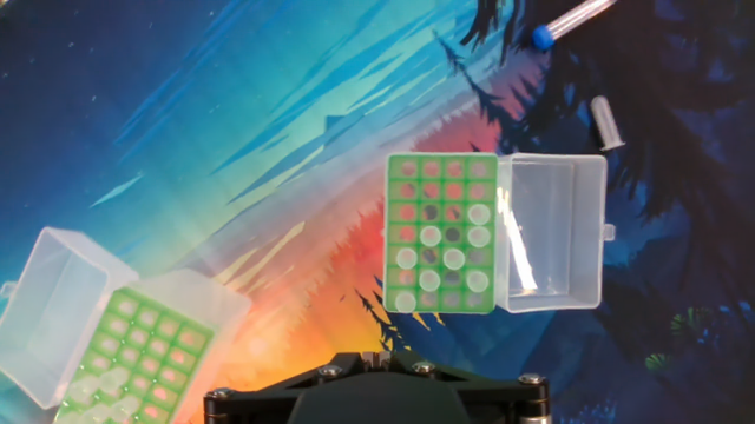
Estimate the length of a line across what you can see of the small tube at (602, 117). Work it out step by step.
True size ≈ 5.3 cm
Opposite edges: (596, 97), (613, 147)
Size in the image = sqrt((613 - 596)^2 + (147 - 97)^2) = 53 px
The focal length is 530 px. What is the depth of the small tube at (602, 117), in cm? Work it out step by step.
Depth = focal length * true size / size in the image = 530 * 5.3 / 53 = 53.0 cm
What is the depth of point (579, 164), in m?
0.462
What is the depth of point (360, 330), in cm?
55.6
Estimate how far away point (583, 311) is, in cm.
54.9
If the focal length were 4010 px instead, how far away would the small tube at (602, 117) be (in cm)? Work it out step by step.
Depth = focal length * true size / size in the image = 4010 * 5.3 / 53 = 401.0 cm
